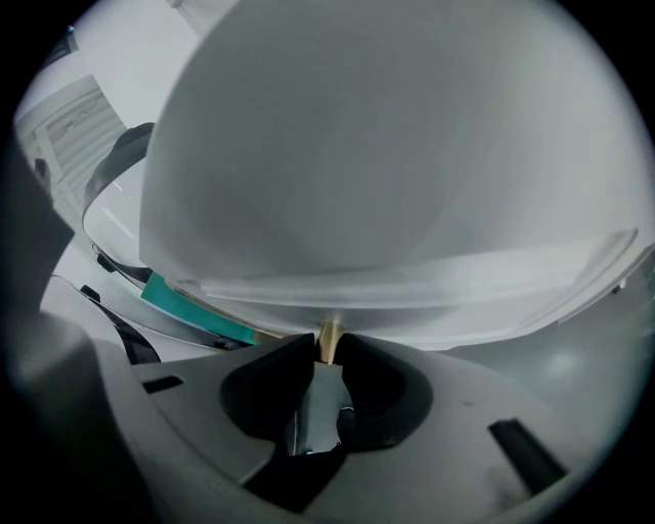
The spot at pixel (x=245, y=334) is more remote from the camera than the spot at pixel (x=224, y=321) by 6.1cm.
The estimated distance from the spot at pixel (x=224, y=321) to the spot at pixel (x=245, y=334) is 9.1cm.
